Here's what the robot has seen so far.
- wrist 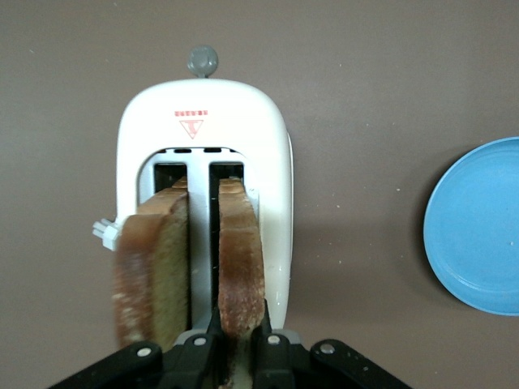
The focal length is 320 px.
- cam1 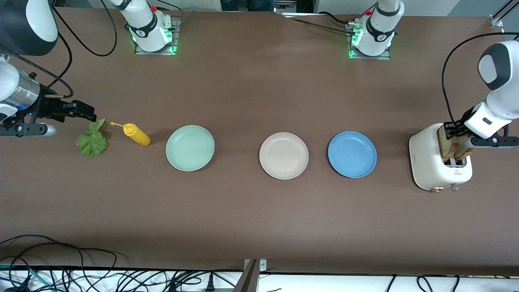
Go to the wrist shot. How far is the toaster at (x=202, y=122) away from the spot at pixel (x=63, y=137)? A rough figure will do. 27 cm.
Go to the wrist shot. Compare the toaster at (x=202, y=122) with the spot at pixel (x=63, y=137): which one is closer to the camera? The toaster at (x=202, y=122).
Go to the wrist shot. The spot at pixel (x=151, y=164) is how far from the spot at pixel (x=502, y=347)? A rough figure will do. 45 cm.
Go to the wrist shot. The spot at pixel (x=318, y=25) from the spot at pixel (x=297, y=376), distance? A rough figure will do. 36 cm.
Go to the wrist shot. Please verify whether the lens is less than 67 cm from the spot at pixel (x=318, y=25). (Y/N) Y.
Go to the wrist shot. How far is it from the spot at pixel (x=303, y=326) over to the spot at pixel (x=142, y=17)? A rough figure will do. 42 cm.
